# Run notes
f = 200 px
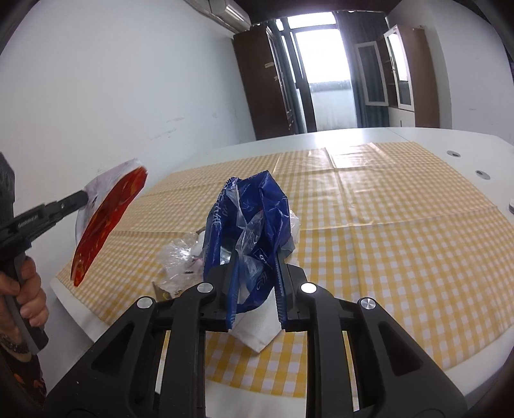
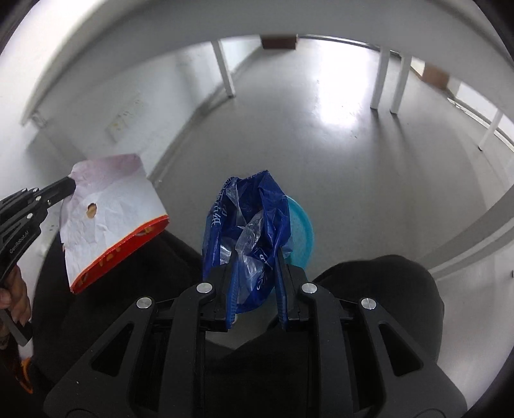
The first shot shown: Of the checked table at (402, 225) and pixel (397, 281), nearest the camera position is pixel (397, 281).
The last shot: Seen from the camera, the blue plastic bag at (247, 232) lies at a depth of 12.4 centimeters.
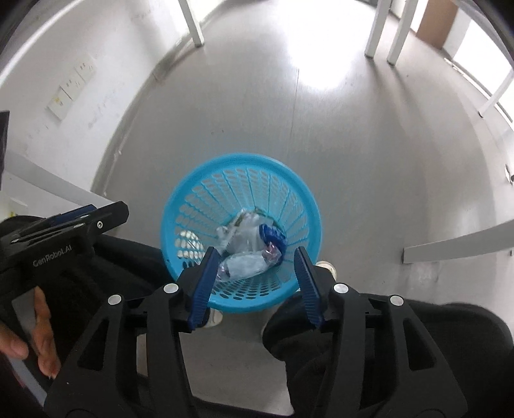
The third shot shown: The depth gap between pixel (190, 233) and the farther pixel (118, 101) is 21.1 centimeters.
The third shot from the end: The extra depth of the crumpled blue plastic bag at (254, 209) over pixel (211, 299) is 5.9 centimeters.
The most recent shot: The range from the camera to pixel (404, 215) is 52.4 centimeters.
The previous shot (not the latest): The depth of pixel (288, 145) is 96.4 centimeters.
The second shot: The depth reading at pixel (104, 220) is 13.5 centimeters.
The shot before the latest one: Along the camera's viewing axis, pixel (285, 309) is 7.0 centimeters out.
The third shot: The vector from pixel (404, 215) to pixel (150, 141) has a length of 99.5 centimeters.
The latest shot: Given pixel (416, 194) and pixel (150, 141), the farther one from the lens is pixel (150, 141).
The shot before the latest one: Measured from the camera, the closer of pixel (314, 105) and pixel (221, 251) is pixel (221, 251).
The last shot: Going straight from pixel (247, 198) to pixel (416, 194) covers 60.4 centimeters.
